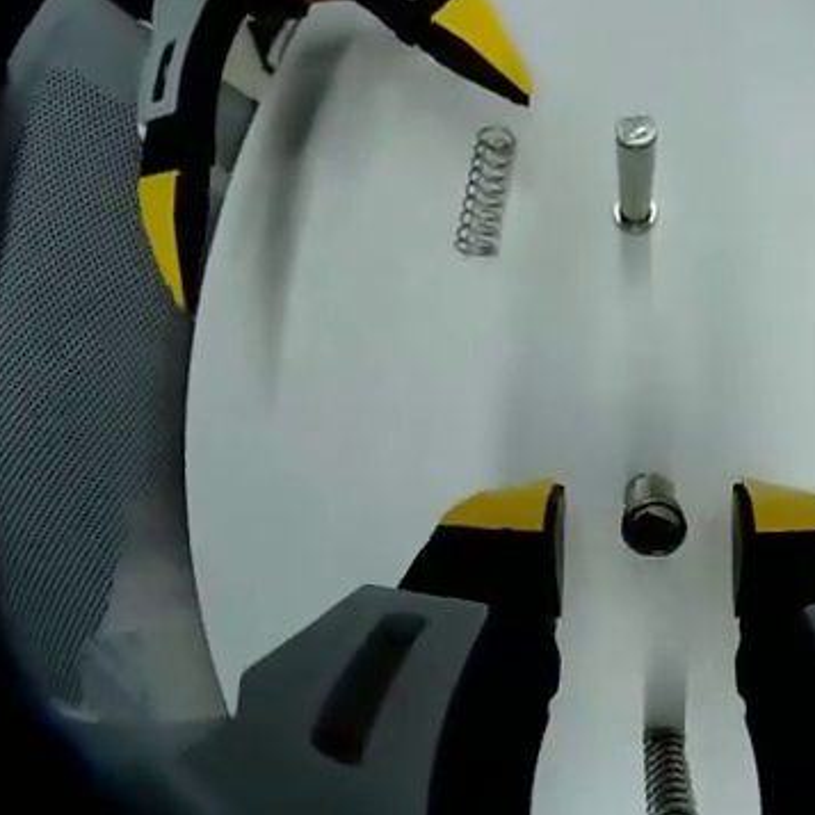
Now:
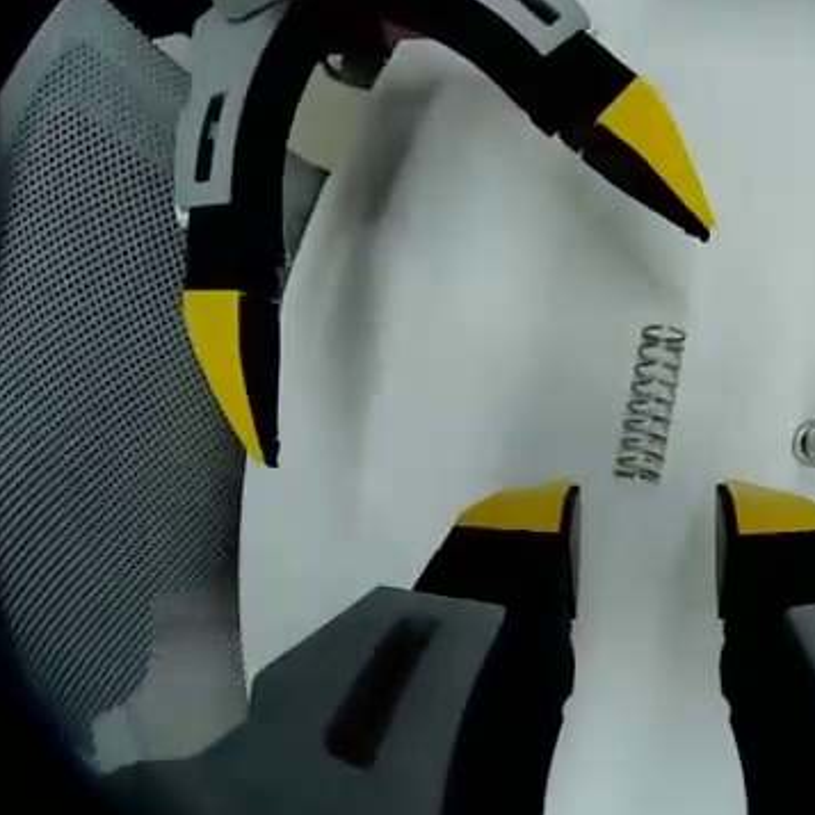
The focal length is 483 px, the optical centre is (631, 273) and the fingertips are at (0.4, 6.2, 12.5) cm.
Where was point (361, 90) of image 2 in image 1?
[283, 52]
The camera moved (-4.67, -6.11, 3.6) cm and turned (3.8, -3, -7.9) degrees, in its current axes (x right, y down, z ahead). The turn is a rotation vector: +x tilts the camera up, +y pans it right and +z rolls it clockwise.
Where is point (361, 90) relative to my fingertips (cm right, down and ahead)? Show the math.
Same point in image 1: (283, 52)
Lens distortion: too large to triangulate
Depth ≈ 21.7 cm
Right of the camera ≈ -14.5 cm
Down from the camera ≈ -9.8 cm
From the fingertips = (right, down, depth) - fingertips = (-14.5, -9.8, 21.7) - (0.4, 6.2, 12.5) = (-14.9, -16.0, 9.2) cm
Would the fingertips close on that exact spot? no
